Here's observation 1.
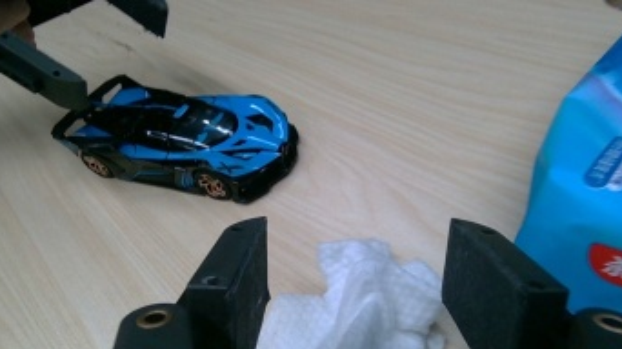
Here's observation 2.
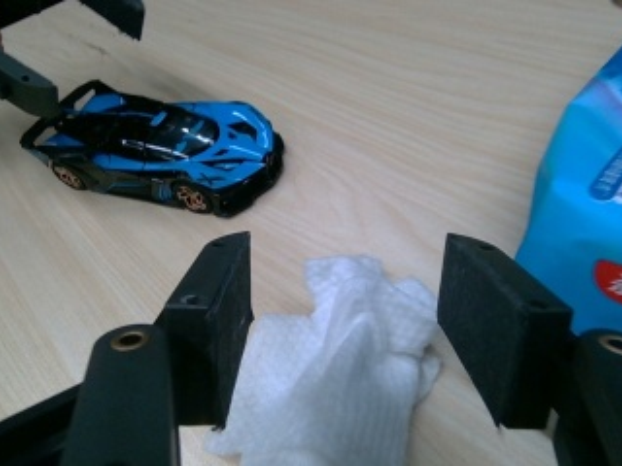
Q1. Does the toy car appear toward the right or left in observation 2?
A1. left

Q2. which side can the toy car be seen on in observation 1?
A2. left

